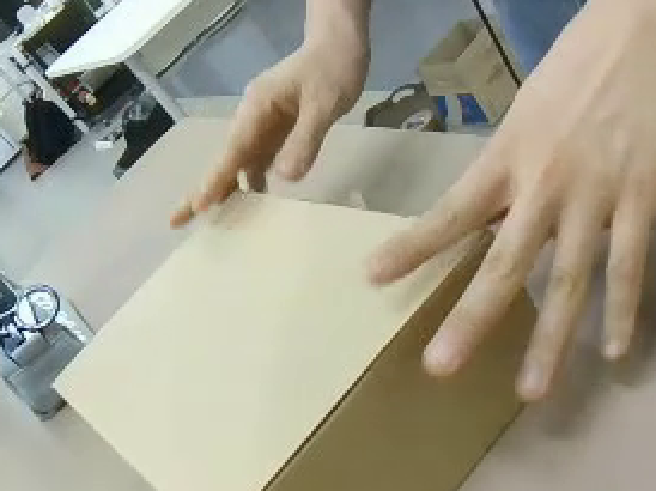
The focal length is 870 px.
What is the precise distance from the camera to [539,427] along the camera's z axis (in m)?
0.393

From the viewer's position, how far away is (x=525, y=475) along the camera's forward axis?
379mm

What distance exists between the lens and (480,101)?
238.7cm

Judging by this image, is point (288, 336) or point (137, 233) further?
point (137, 233)

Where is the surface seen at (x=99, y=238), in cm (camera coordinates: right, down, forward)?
(-24.7, -1.0, 92.3)

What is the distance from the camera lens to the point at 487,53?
241.5 centimetres

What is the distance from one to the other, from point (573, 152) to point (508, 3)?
34.1 centimetres

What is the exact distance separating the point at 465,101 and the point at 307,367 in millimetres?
2086

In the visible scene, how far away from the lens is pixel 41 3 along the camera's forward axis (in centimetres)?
461.7

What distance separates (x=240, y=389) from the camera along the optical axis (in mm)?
400

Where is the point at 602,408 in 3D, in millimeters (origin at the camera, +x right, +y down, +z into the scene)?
(127, 70, 381)

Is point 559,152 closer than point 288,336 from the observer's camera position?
Yes

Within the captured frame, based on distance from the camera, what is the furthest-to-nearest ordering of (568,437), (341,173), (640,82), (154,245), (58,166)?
1. (58,166)
2. (154,245)
3. (341,173)
4. (568,437)
5. (640,82)

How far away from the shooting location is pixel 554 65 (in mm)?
357

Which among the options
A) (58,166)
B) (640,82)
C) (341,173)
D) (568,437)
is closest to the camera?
(640,82)

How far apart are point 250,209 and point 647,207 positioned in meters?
0.264

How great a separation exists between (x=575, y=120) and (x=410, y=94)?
2.254 meters

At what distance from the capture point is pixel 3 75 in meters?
5.359

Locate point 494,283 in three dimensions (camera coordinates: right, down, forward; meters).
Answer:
(0.067, 0.014, 0.343)

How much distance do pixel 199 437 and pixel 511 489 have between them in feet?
0.476

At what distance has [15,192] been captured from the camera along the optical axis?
4832 mm

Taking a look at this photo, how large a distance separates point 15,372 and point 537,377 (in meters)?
0.454
